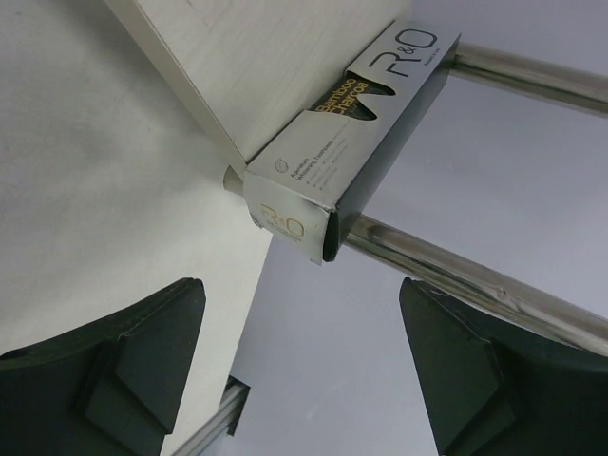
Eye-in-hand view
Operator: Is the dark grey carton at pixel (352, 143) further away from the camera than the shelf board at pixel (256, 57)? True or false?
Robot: True
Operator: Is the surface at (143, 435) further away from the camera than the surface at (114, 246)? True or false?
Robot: False
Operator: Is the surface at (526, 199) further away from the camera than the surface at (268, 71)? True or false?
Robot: True
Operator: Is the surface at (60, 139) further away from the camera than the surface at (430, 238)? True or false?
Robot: False
